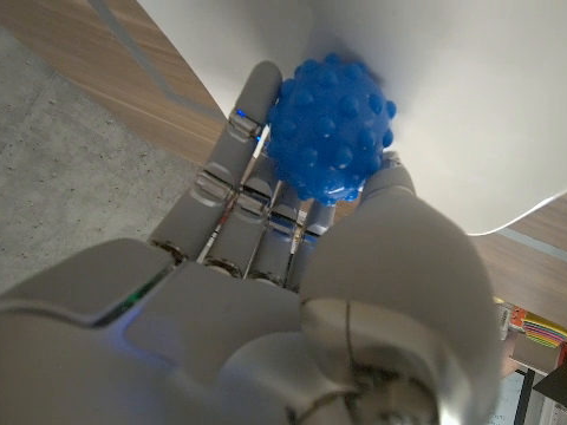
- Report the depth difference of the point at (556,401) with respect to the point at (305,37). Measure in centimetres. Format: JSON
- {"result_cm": 48.4}
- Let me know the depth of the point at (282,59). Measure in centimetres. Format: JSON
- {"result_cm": 12.4}
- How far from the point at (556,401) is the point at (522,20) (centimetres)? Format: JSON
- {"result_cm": 96.9}
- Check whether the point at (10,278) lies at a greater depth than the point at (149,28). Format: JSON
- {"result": true}
